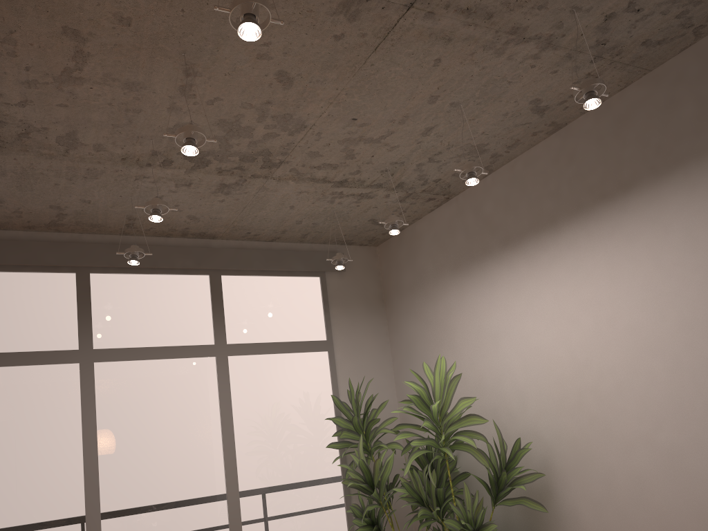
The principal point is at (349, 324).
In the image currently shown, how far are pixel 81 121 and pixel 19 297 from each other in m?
1.82

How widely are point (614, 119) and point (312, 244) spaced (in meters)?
2.83

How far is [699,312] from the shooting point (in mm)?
3111

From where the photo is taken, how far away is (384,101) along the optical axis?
3.30m

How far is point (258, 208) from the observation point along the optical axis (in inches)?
181

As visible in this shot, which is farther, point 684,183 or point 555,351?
point 555,351

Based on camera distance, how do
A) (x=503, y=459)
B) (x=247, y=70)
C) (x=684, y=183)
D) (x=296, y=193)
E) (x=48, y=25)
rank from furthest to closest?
(x=296, y=193), (x=503, y=459), (x=684, y=183), (x=247, y=70), (x=48, y=25)

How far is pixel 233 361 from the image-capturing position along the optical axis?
16.5 feet

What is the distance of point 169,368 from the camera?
4789 mm

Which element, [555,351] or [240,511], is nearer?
[555,351]

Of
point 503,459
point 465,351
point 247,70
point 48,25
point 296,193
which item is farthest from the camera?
point 465,351

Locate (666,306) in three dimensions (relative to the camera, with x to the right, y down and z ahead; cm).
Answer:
(170, -10, 327)

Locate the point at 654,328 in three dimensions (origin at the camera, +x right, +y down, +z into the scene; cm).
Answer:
(167, 2, 334)

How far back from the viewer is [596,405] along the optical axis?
12.1 ft

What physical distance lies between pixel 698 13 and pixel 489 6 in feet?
3.46

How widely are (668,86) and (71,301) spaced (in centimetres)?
414

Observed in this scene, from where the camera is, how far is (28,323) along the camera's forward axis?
4.40 m

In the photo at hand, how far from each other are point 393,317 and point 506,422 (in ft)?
5.51

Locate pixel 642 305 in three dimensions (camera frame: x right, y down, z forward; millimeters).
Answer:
(1631, -105, 3395)

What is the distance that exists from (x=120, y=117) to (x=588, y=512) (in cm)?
352

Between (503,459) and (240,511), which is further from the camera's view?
(240,511)

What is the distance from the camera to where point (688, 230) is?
3153 mm

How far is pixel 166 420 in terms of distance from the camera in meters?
4.69
